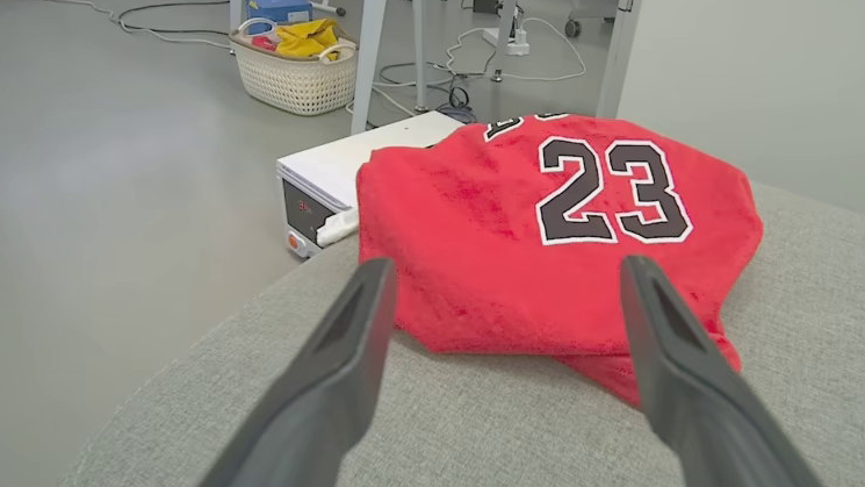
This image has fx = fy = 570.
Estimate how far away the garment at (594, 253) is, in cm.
29.6
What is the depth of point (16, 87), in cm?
142.7
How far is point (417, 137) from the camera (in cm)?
94.1
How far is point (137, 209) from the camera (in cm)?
102.2
